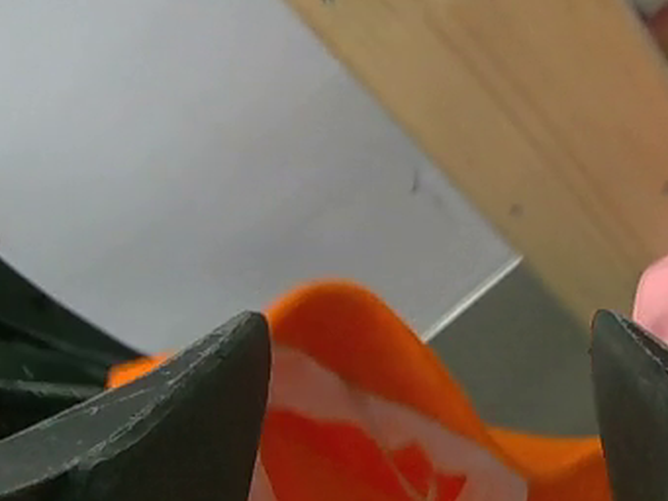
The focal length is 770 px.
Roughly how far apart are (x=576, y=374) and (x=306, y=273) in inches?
14.02

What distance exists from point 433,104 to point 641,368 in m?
0.418

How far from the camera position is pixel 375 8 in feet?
1.505

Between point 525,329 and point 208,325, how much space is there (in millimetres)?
379

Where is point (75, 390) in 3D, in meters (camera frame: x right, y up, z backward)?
(-0.086, -0.047, -0.276)

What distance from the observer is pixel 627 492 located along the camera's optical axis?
0.383ft

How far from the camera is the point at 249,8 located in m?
0.767

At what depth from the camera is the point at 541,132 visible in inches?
19.03

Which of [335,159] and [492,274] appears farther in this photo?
[492,274]

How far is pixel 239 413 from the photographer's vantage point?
0.129 meters

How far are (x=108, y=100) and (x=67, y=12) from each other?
0.296 ft

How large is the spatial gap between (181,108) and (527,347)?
42.9 cm

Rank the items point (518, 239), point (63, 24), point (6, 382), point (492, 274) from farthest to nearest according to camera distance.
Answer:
point (492, 274) > point (63, 24) > point (518, 239) > point (6, 382)

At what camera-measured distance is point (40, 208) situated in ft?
2.739

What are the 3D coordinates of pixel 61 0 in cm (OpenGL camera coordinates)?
(-24.9, 23.1, -74.0)

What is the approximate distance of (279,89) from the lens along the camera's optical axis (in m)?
0.812

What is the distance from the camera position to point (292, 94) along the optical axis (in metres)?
0.817

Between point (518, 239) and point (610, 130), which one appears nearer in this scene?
point (610, 130)

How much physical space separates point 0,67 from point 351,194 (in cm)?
37.0

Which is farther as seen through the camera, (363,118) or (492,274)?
(492,274)

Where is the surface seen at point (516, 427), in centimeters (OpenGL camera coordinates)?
(17.3, -16.8, -71.6)

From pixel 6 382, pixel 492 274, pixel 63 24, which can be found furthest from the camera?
pixel 492 274

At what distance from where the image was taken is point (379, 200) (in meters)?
0.897
